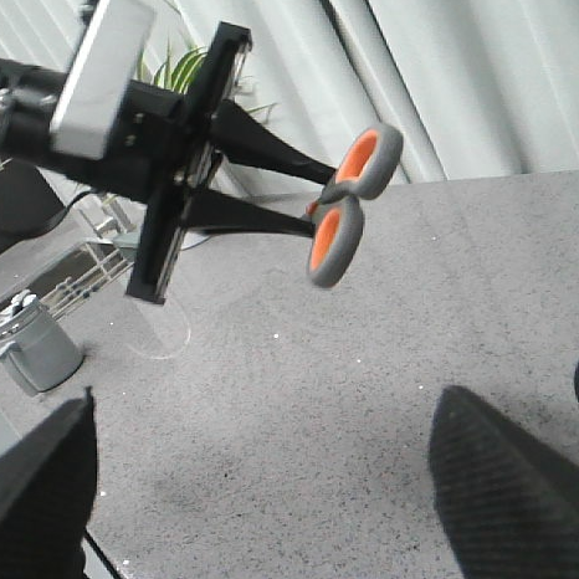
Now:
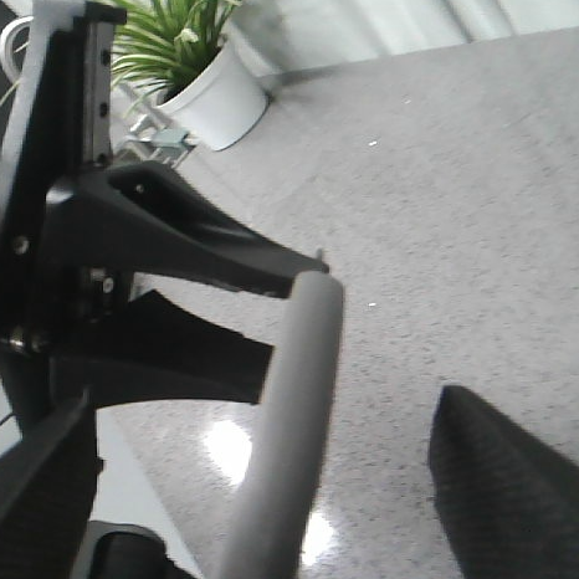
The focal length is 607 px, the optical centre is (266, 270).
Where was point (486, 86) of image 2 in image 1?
[420, 212]
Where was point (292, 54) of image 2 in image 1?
[259, 181]
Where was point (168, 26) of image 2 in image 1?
hidden
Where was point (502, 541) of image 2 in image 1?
on the gripper
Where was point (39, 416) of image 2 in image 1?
moved
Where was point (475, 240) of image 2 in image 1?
[404, 314]
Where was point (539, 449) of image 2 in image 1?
on the gripper
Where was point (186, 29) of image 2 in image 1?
hidden
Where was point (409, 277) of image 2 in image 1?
[347, 341]
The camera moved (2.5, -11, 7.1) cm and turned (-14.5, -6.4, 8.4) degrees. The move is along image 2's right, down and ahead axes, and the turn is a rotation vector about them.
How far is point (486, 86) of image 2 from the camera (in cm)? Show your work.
In image 1: (420, 212)
Lens distortion: small
Without the rotation = (420, 212) rotated by (14.5, 6.4, -8.4) degrees = (484, 14)
Shift in y = 14 - 86 = -72 px
Pixels from centre = 14 - 270 = -256 px
Depth = (focal length * move down - pixels from centre * move ahead) / shift = (607 * (-11) - (-256) * 7.1) / (-72) = (-6677 - (-1817.6)) / (-72) = -4859.4 / (-72) = 67.5 cm
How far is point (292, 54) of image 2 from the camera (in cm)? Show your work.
In image 1: (259, 181)
Lens distortion: small
Without the rotation = (259, 181) rotated by (14.5, 6.4, -8.4) degrees = (303, 11)
Shift in y = 11 - 54 = -43 px
Pixels from centre = 11 - 270 = -259 px
Depth = (focal length * move down - pixels from centre * move ahead) / shift = (607 * (-11) - (-259) * 7.1) / (-43) = (-6677 - (-1838.9)) / (-43) = -4838.1 / (-43) = 112.5 cm
